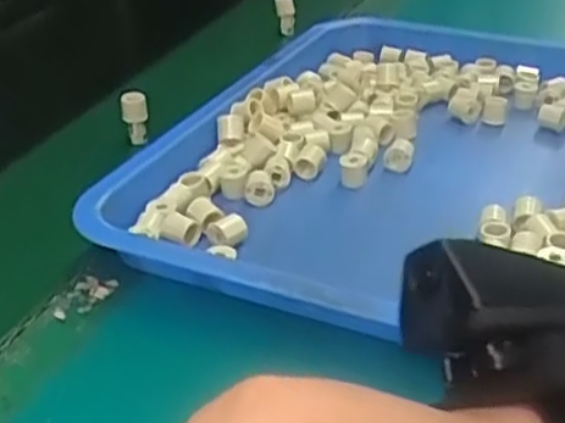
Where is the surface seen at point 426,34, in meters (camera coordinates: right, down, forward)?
(0.135, -0.166, 0.801)

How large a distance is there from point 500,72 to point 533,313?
569 mm

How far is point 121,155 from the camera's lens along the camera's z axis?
2.399 ft

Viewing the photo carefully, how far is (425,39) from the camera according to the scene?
807 mm

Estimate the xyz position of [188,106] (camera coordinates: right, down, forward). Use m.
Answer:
(-0.114, -0.128, 1.058)

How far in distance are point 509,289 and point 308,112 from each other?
46.3 centimetres

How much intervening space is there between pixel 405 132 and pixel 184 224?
209mm

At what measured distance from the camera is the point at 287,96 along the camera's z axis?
2.217 feet

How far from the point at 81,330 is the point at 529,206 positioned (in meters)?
0.289

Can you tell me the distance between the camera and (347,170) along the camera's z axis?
0.619 metres

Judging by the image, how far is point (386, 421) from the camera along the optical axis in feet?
0.639

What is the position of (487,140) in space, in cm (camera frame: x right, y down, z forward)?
(16.3, -5.6, 67.7)

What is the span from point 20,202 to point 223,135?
0.219m

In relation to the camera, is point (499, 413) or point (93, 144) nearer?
point (499, 413)

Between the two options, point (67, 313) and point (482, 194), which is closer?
point (67, 313)

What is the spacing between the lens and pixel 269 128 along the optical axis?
0.657 m

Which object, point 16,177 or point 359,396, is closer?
point 359,396

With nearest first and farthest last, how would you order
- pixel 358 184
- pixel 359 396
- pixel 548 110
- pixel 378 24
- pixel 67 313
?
pixel 359 396
pixel 67 313
pixel 358 184
pixel 548 110
pixel 378 24

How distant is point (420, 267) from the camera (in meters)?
0.232

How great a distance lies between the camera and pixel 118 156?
28.82 inches

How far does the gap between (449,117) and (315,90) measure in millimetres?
110

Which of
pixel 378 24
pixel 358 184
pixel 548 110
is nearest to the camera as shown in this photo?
pixel 358 184

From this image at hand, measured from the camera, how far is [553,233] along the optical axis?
0.527m
